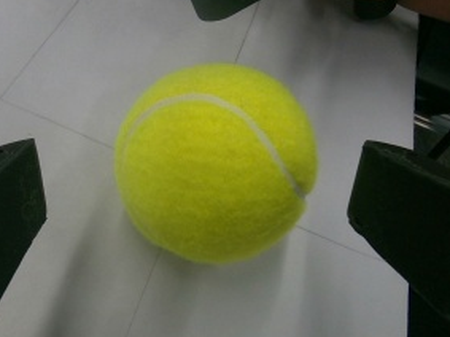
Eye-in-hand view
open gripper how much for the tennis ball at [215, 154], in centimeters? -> That'd be about 6.2 centimeters.
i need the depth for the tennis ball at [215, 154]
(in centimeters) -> Estimated at 9.1 centimeters.
